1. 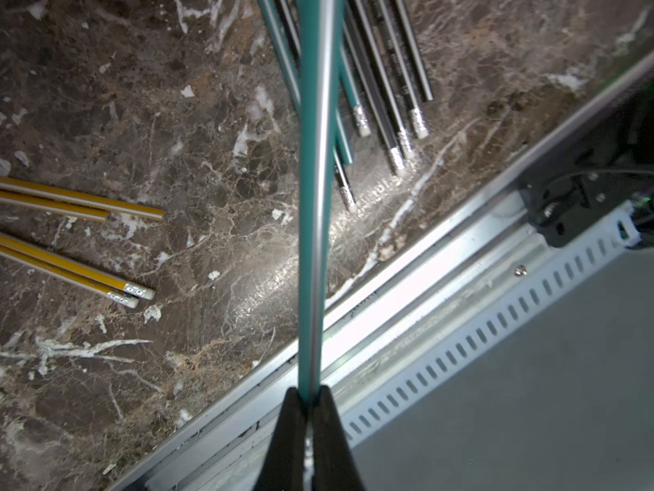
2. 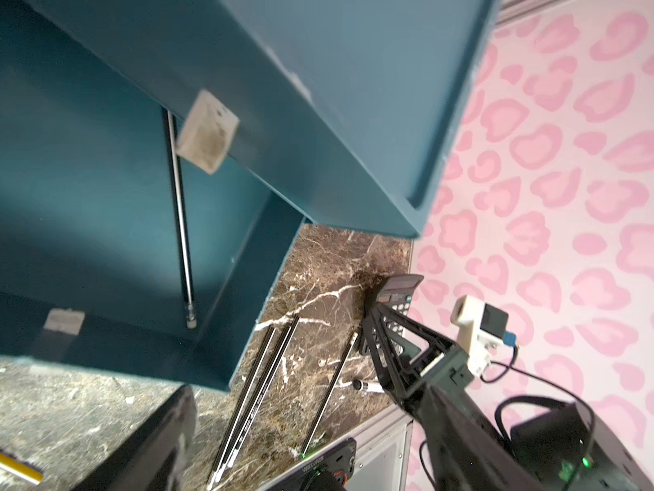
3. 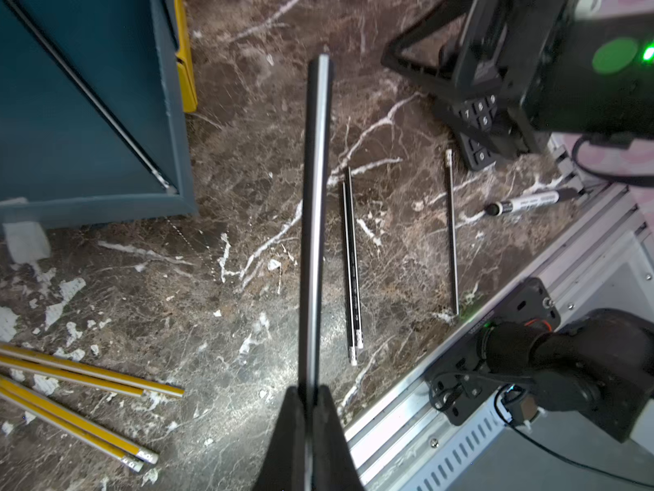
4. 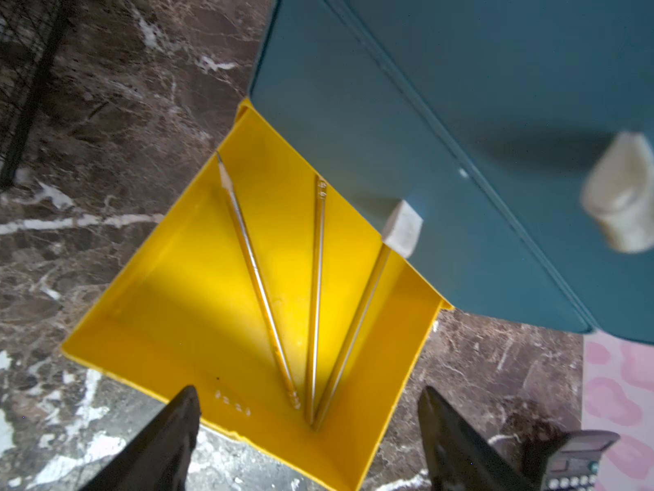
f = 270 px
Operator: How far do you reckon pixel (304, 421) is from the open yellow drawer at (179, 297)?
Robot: 0.137 meters
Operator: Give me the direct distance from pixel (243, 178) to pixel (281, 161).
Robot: 0.034 meters
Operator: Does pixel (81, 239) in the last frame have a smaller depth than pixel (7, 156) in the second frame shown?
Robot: nope
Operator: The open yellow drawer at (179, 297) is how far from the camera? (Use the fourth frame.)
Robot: 0.188 meters
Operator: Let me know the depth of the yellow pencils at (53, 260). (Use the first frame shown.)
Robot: 0.171 meters
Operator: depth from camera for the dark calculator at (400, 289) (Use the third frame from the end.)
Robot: 0.497 meters
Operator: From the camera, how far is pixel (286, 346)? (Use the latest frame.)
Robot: 0.222 meters
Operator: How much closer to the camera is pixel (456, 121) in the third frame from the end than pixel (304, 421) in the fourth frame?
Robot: 0.088 meters
